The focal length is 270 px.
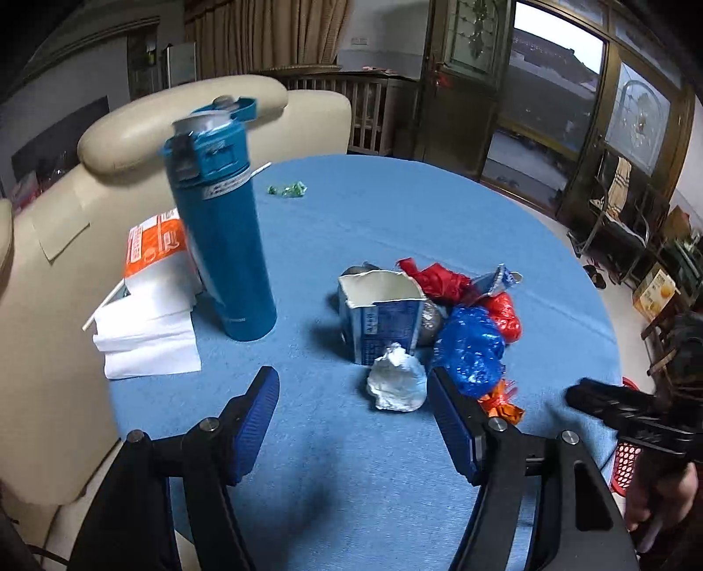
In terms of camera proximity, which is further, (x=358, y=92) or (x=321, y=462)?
(x=358, y=92)

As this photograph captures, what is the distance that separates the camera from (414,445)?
0.220 meters

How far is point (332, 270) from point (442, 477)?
28.2 cm

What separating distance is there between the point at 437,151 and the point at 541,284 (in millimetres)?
1810

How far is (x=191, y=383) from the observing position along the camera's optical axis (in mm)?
242

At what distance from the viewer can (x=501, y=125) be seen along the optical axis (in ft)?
6.199

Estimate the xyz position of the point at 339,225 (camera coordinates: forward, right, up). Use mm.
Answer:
(440, -17, 127)

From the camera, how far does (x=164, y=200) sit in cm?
45.8

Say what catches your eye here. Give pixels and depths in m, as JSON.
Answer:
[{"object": "crumpled foil", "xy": [397, 380], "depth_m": 0.235}, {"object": "blue tabletop", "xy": [395, 211], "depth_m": 0.486}]

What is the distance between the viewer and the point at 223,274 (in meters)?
0.224

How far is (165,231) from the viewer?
299 mm

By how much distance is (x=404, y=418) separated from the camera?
0.238m

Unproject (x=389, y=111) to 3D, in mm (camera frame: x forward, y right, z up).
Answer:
(1686, 303, 1453)

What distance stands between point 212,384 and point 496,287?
12.32 inches

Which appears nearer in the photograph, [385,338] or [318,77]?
[385,338]

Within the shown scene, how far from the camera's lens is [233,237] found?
20.6 cm

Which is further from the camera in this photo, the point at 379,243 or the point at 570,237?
the point at 570,237

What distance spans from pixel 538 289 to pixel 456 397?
15.91 inches
